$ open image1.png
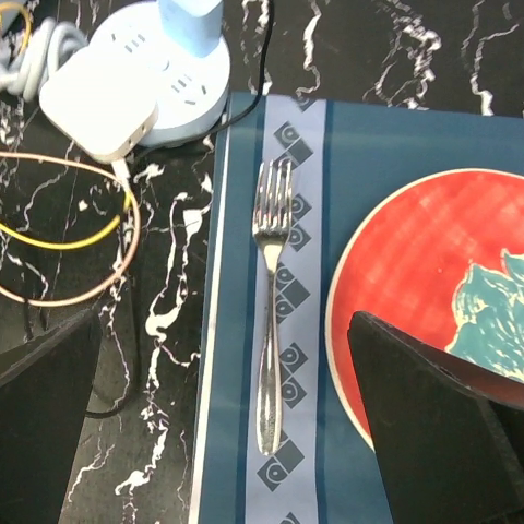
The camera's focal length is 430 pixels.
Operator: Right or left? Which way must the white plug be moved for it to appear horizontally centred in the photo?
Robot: Right.
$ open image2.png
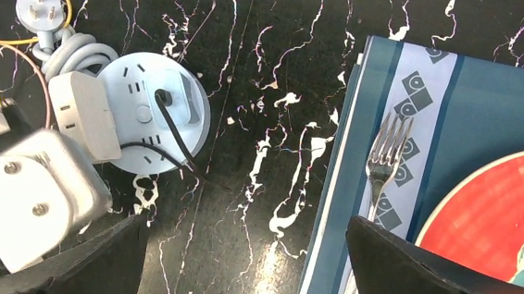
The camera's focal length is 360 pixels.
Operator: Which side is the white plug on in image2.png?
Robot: Left.
